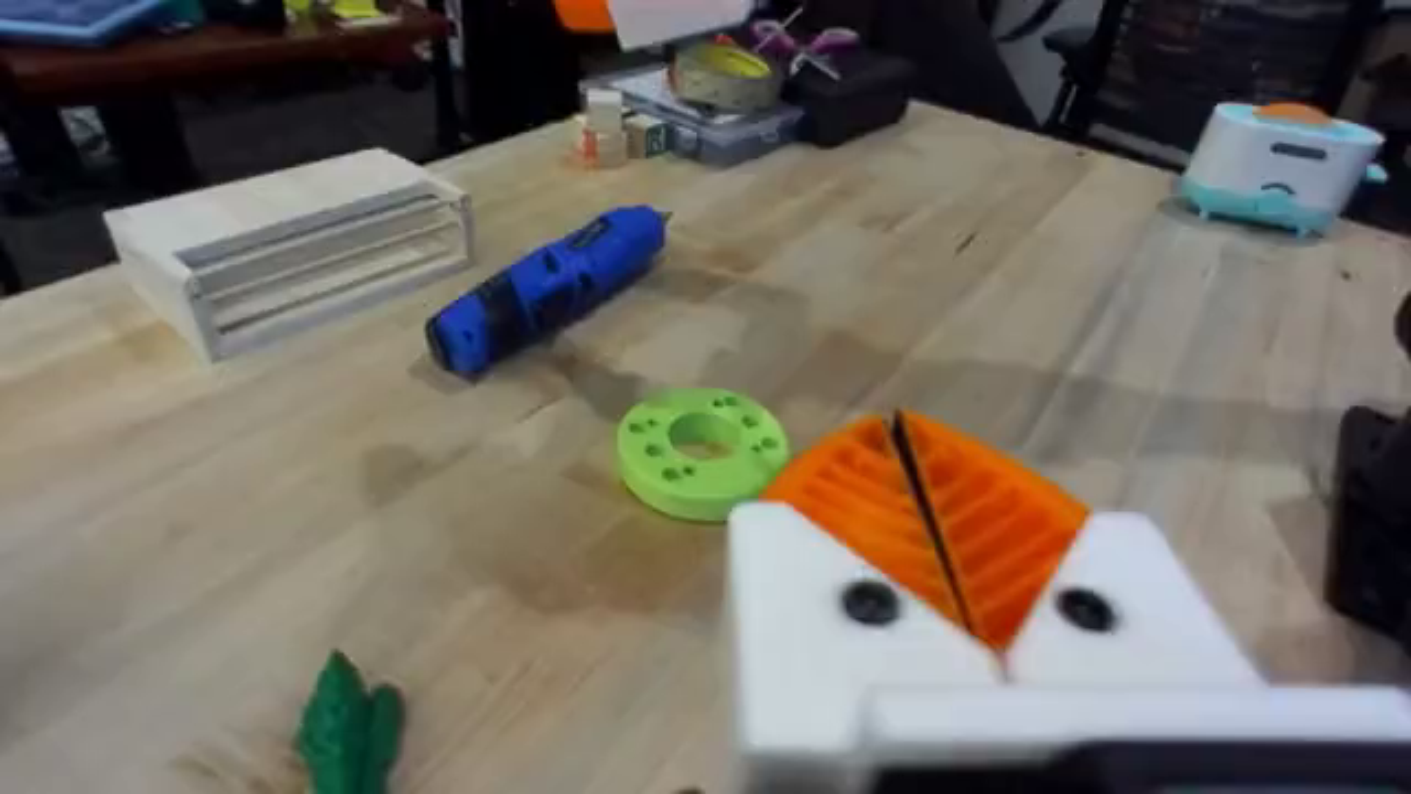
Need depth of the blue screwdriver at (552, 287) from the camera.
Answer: approximately 0.491 meters
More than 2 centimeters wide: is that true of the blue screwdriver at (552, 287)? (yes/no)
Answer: yes
